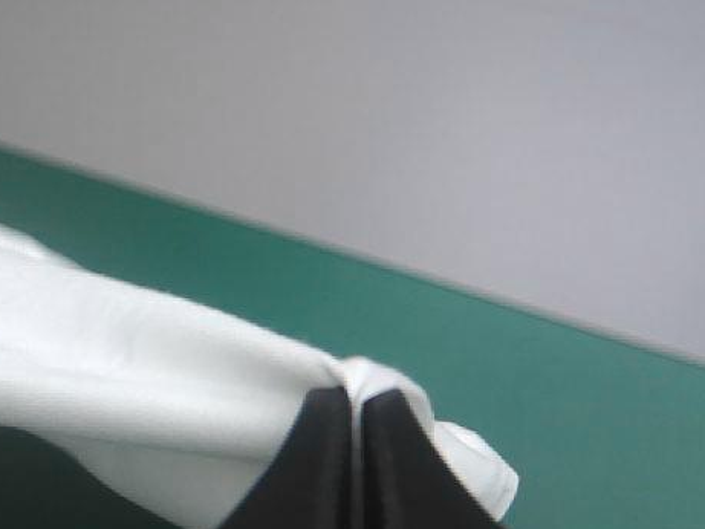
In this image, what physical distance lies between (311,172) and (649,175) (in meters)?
0.265

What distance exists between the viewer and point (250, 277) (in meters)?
0.518

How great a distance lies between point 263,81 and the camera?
2.101ft

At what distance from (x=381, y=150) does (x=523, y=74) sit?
16.5 centimetres

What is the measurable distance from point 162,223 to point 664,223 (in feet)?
1.210

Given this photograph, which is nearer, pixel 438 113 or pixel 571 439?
pixel 571 439

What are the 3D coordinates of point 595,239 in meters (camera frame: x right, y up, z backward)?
(0.176, 0.018, -0.551)

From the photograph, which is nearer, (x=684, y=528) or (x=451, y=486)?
(x=451, y=486)

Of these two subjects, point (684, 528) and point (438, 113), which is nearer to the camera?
point (684, 528)

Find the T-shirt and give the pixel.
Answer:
(71, 356)

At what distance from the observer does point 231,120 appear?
23.97 inches

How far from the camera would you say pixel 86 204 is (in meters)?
0.551

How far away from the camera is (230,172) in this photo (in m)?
0.573

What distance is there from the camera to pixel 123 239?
53.3 centimetres

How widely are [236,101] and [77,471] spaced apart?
32.5cm

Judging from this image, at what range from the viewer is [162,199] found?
1.829 ft

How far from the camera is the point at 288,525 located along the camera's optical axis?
81mm

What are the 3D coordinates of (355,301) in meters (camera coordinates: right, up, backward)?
(0.002, -0.025, -0.509)
